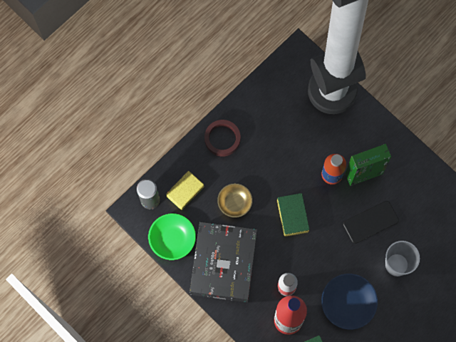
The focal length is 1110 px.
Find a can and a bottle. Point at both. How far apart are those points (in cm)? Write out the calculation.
Can: pixel (148, 194), depth ~ 292.6 cm
Bottle: pixel (333, 169), depth ~ 295.7 cm
Difference across the image ~ 49.7 cm
Depth difference = 295.7 - 292.6 = 3.1 cm
Distance = sqrt(difference across the image**2 + depth difference**2) = sqrt(49.7**2 + 3.1**2) = 49.8 cm
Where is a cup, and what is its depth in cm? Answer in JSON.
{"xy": [402, 258], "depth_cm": 300.9}
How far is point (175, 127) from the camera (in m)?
4.048
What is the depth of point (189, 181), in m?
3.041
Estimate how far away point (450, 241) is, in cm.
302.4
